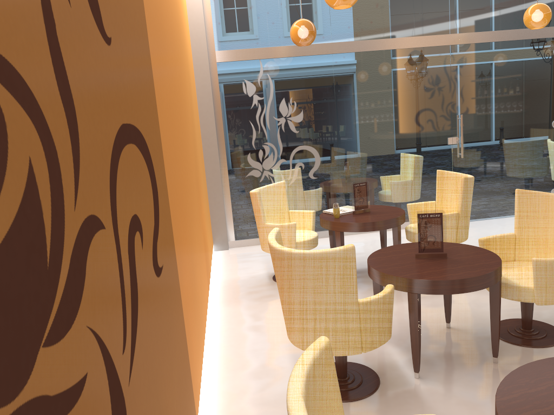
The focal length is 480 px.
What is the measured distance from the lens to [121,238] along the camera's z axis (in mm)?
1332

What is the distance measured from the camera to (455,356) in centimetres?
330

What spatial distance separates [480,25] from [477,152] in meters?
1.72

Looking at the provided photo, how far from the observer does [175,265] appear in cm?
238

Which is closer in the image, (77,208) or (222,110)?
(77,208)

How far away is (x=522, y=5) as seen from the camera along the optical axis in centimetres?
655

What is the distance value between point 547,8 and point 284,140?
3444 millimetres

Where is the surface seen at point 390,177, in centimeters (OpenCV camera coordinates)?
(161, -42, 676)

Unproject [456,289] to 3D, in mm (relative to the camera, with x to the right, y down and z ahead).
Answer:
(1074, 494, 2873)

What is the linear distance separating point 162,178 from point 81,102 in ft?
3.84

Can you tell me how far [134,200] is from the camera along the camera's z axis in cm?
156

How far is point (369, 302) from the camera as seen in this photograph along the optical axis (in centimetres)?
267

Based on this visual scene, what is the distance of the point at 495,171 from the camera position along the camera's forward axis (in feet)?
22.7

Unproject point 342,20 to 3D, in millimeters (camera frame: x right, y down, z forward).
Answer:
(860, -2466, 6330)

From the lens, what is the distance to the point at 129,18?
1.80m

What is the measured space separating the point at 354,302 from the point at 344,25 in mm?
4751

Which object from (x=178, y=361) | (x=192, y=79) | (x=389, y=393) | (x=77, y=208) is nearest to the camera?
(x=77, y=208)

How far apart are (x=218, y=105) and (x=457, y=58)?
3.32m

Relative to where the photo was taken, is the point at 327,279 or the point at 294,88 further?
the point at 294,88

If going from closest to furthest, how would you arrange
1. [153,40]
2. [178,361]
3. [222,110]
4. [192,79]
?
[178,361] < [153,40] < [192,79] < [222,110]

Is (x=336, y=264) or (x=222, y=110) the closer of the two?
(x=336, y=264)

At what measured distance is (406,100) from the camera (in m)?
6.60

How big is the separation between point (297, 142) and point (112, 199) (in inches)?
212
